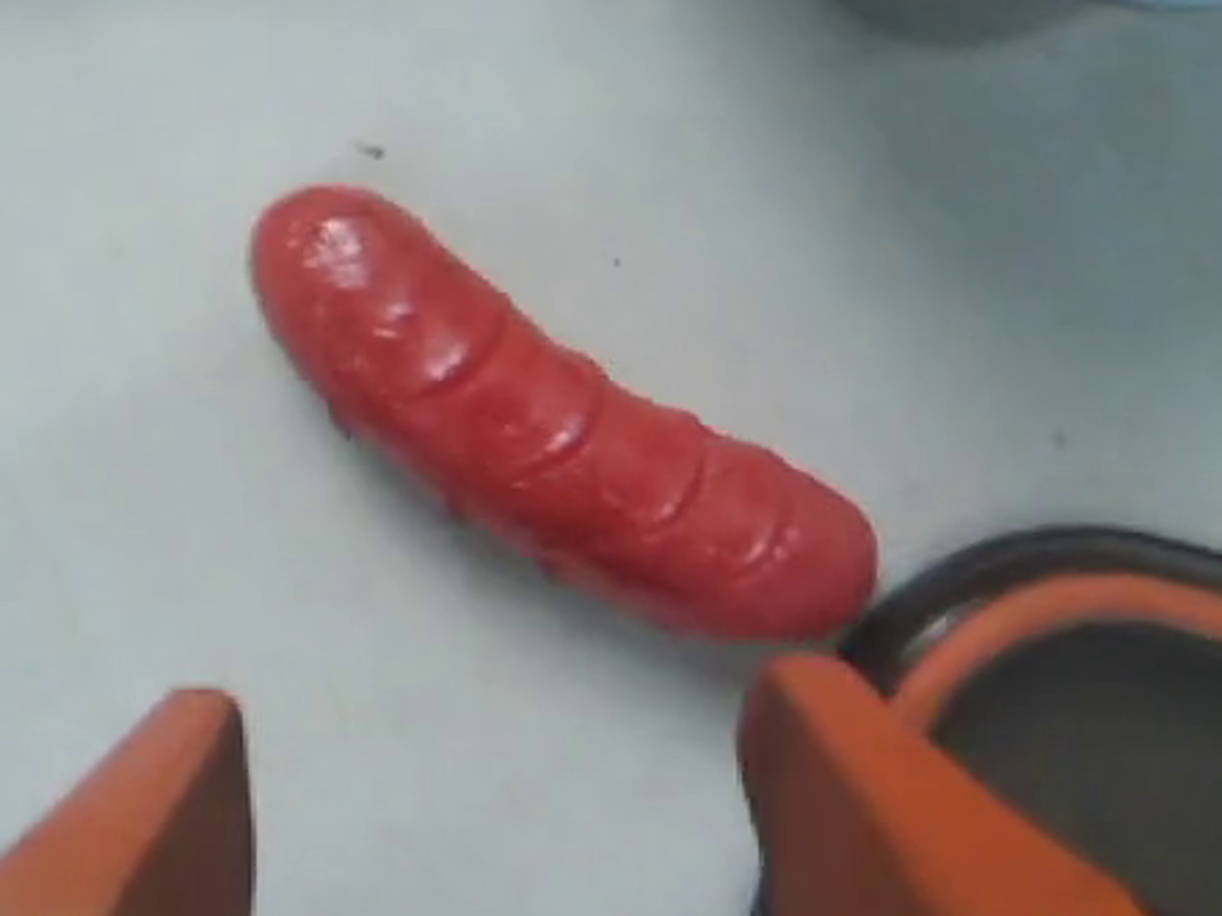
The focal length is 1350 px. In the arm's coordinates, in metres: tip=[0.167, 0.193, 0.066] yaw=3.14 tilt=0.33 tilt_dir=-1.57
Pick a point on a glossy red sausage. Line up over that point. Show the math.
Glossy red sausage: at (685, 522)
Spot straight below the gripper: (502, 624)
Gap right in the image ≈ 0.023 m
Gap up in the image ≈ 0.018 m
Image right, in the arm's axes = (cos(yaw), sin(yaw)) = (cos(3.14), sin(3.14)) = (-1.000, 0.002)
Image up, in the arm's axes = (-sin(yaw), cos(yaw)) = (-0.002, -1.000)
Move = gap right × image right + gap up × image up = 0.023 × (-1.000, 0.002) + 0.018 × (-0.002, -1.000) = (-0.023, -0.018) m
Goal = tip + move = (0.167, 0.193) + (-0.023, -0.018) = (0.144, 0.175) m
Length of the move = √((-0.023)² + (-0.018)²) = 0.029 m
Lined up before the move (within 0.02 m)? 0.029 ≥ 0.02, so no
